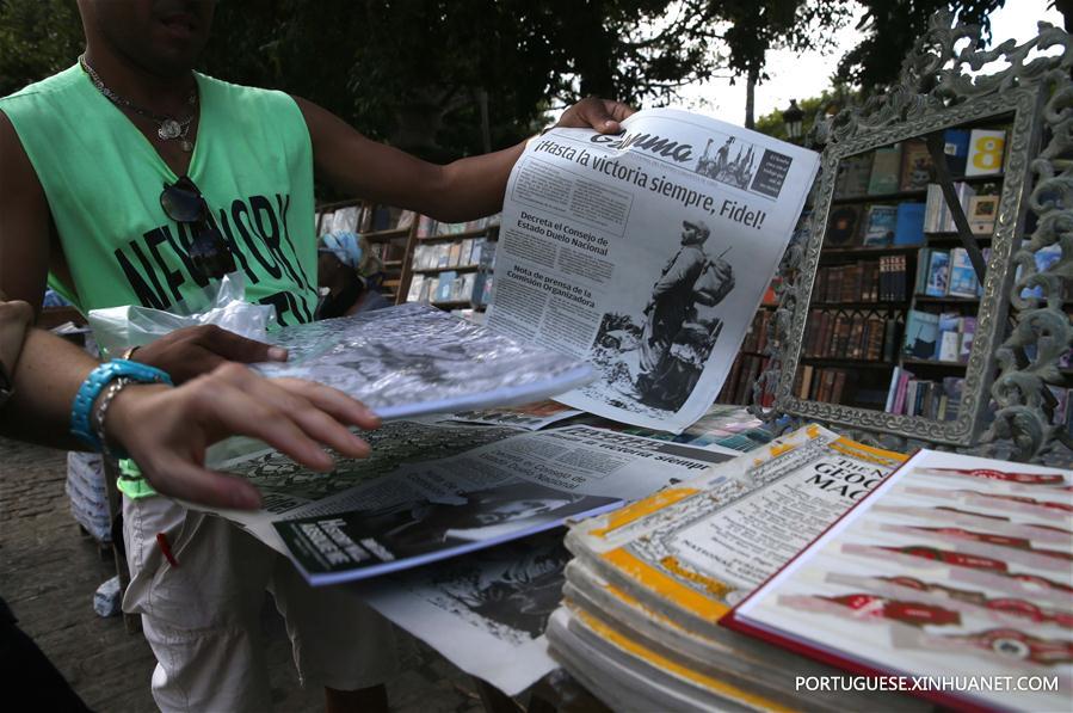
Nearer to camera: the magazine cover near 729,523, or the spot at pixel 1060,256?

The magazine cover near 729,523 is in front.

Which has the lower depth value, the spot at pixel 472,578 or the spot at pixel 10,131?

That's the spot at pixel 472,578.

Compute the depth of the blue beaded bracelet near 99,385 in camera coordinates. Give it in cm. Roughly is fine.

It's 41cm away.

